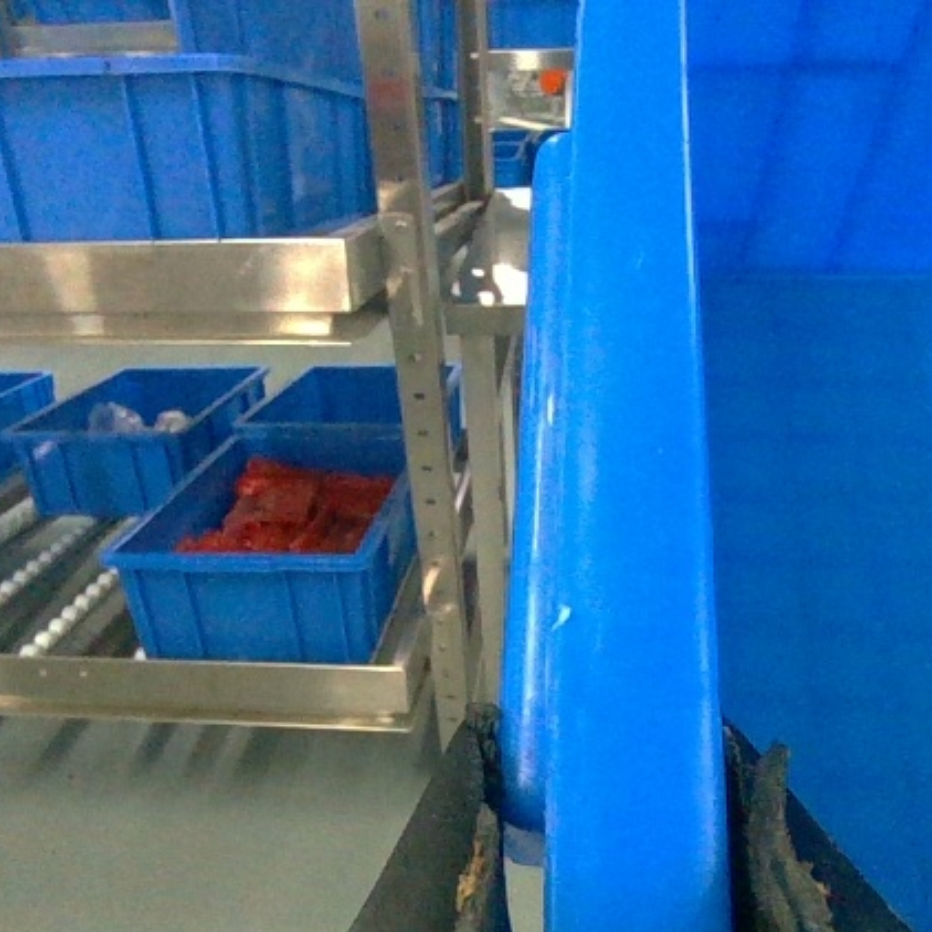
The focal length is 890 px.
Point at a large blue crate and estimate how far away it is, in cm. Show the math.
Location: (87, 473)
Endpoints: (33, 492), (264, 376)
Size in the image = √((264 - 33)² + (492 - 376)²) = 258 px
Actual size ≈ 48.4 cm
Depth = focal length × actual size / size in the image = 890 × 48.4 / 258 = 167.0 cm
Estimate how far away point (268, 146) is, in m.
0.866
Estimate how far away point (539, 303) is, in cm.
10.5
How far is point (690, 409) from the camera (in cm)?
9.1
